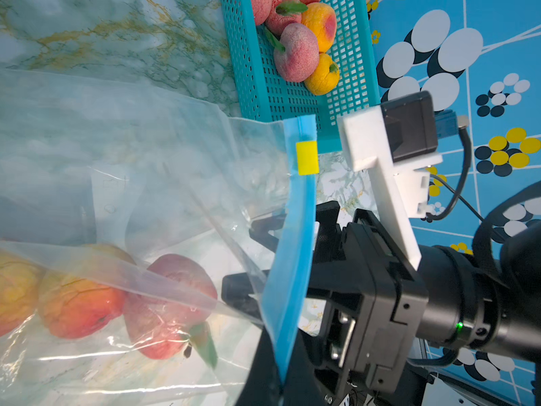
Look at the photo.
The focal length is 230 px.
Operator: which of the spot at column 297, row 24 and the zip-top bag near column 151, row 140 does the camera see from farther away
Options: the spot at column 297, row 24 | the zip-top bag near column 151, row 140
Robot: the spot at column 297, row 24
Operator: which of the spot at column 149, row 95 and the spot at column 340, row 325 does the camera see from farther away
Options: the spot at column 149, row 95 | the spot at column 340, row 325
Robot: the spot at column 149, row 95
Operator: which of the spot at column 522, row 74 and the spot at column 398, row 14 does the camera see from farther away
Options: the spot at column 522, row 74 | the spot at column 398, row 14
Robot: the spot at column 398, row 14
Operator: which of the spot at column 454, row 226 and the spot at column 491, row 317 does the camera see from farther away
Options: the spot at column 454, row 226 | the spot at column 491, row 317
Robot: the spot at column 454, row 226
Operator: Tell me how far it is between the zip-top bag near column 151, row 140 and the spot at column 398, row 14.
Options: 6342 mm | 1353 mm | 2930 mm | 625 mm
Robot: 625 mm
